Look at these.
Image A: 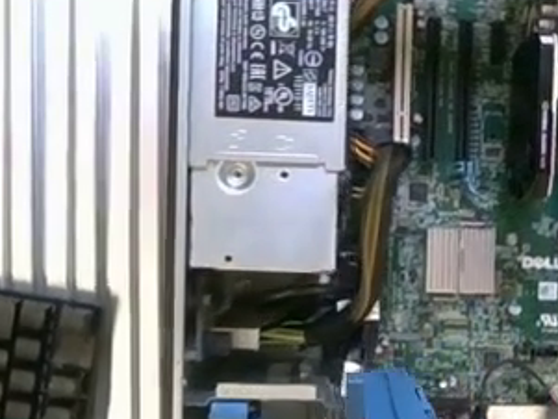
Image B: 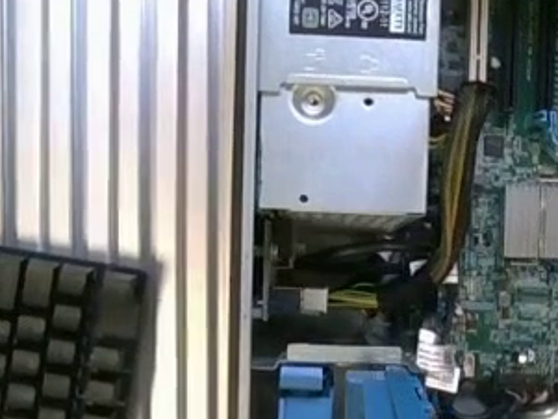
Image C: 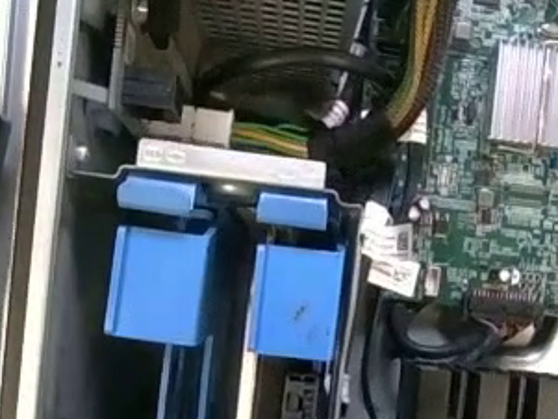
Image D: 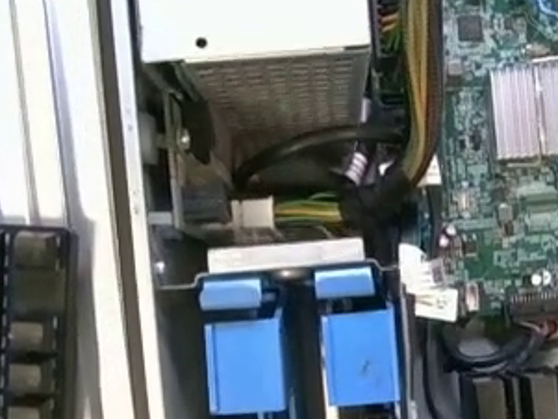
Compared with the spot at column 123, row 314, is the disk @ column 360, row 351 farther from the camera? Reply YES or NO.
NO
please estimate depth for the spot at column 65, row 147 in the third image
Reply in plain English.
The distance from the camera to the spot at column 65, row 147 in the third image is 17.0 centimeters.
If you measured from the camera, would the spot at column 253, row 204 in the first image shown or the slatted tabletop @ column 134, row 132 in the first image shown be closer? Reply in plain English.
Between the spot at column 253, row 204 in the first image shown and the slatted tabletop @ column 134, row 132 in the first image shown, the one more in the foreground is the spot at column 253, row 204 in the first image shown.
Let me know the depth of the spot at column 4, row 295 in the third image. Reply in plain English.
The spot at column 4, row 295 in the third image appears at a camera distance of 34.2 centimeters.
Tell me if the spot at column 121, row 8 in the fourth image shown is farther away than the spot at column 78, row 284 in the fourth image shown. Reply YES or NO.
NO
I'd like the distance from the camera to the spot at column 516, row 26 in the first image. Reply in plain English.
The z-distance from the camera to the spot at column 516, row 26 in the first image is 47.6 centimeters.
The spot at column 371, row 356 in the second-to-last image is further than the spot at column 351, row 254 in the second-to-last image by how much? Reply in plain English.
Taking the spot at column 351, row 254 in the second-to-last image as the reference, the spot at column 371, row 356 in the second-to-last image is farther away by 13.4 centimeters.
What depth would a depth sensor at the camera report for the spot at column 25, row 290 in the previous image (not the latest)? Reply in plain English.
Measured from the camera, the spot at column 25, row 290 in the previous image (not the latest) is 16.3 centimeters away.
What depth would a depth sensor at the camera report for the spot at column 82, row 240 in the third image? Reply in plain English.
Relative to the camera, the spot at column 82, row 240 in the third image sits at a depth of 18.2 centimeters.
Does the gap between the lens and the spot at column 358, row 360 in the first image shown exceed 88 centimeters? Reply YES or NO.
NO
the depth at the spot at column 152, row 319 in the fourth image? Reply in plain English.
The spot at column 152, row 319 in the fourth image is at a depth of 19.5 centimeters.
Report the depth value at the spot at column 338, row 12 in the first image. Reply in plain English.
Measured from the camera, the spot at column 338, row 12 in the first image is 32.6 centimeters away.
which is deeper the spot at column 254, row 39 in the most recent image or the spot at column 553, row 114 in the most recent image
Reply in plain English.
Of the spot at column 254, row 39 in the most recent image and the spot at column 553, row 114 in the most recent image, the more remote from the camera is the spot at column 553, row 114 in the most recent image.
